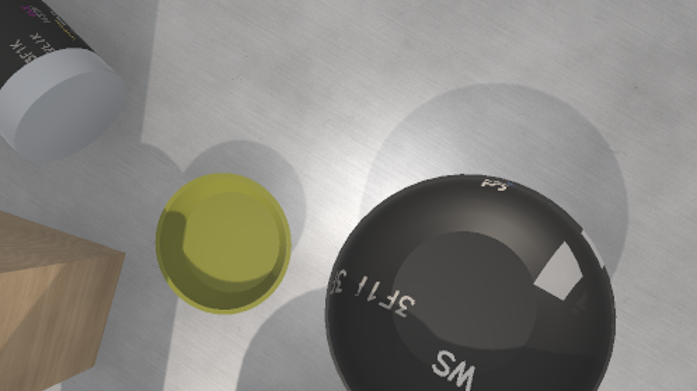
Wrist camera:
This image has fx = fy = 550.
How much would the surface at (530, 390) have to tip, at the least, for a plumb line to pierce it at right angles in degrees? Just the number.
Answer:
40
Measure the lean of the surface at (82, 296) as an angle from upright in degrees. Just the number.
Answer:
0
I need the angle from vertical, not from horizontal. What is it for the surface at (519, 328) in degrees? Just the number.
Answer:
90
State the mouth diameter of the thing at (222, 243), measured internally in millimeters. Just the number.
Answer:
63
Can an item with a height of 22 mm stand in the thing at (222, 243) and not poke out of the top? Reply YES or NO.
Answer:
NO.
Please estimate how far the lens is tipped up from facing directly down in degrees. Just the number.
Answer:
10
